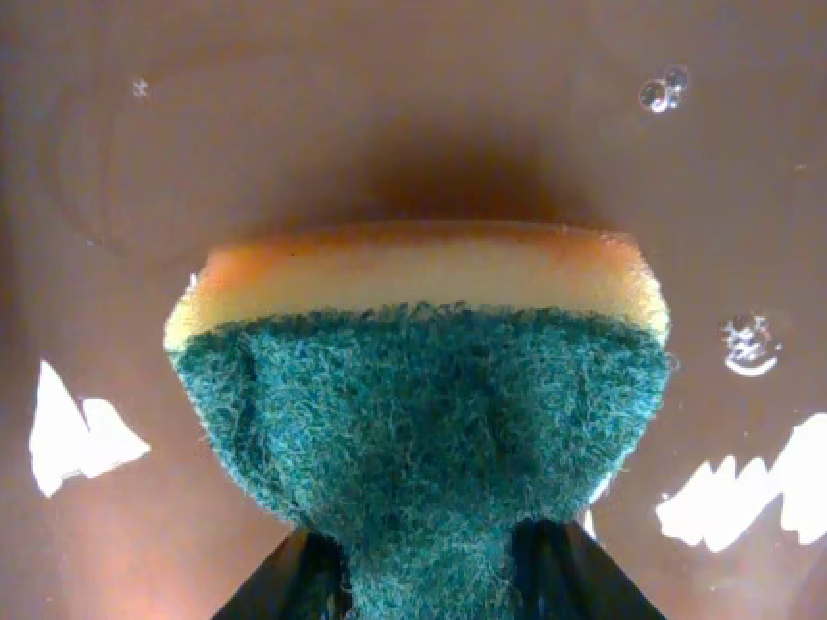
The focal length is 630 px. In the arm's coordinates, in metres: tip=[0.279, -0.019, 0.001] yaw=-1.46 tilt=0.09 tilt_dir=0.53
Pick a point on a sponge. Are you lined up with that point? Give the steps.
Sponge: at (424, 382)
Where the gripper would land: (435, 534)
Offset right in the image ~ -0.001 m
Offset up in the image ~ 0.033 m
Image right, in the arm's axes = (cos(yaw), sin(yaw)) = (cos(-1.46), sin(-1.46)) = (0.111, -0.994)
Image up, in the arm's axes = (-sin(yaw), cos(yaw)) = (0.994, 0.111)
Move = offset right * image right + offset up * image up = -0.001 * (0.111, -0.994) + 0.033 * (0.994, 0.111) = (0.033, 0.005) m
New position = tip + move = (0.279, -0.019) + (0.033, 0.005) = (0.312, -0.014) m
Length of the move = sqrt(0.033**2 + 0.005**2) = 0.033 m
Lined up (within 0.02 m)? 0.033 >= 0.02, so no
